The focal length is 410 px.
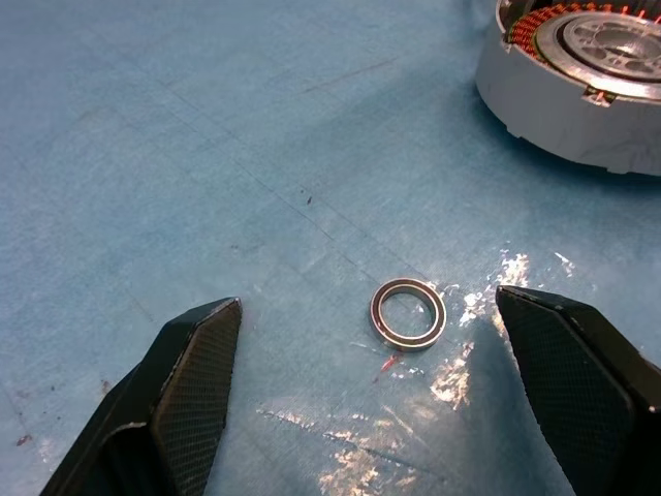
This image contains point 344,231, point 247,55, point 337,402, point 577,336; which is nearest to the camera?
point 577,336

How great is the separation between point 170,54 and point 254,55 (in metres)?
0.04

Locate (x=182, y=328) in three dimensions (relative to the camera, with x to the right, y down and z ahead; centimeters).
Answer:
(-2.8, 1.4, 7.7)

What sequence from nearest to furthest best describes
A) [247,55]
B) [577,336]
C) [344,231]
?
[577,336] < [344,231] < [247,55]

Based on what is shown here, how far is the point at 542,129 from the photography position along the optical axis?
0.14 m

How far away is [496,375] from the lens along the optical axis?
0.347 feet

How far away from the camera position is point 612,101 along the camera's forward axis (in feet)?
0.42

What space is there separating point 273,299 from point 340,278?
0.82 inches

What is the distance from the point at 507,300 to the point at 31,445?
0.12m

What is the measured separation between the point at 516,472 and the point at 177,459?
74 millimetres

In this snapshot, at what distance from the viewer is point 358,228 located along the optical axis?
0.14m

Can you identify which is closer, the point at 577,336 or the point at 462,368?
the point at 577,336

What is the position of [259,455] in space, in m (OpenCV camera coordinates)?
(-0.016, 0.046, 0.094)

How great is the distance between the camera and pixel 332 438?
0.10m

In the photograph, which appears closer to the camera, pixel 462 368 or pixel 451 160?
pixel 462 368

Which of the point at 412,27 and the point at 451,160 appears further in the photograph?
the point at 412,27

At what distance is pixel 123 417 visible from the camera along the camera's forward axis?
60 mm

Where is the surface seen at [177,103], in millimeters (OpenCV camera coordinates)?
(-67, -66, 179)

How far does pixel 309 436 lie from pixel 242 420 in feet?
0.05

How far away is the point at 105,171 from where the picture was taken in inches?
5.99

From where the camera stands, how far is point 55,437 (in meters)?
0.10

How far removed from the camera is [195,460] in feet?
0.24
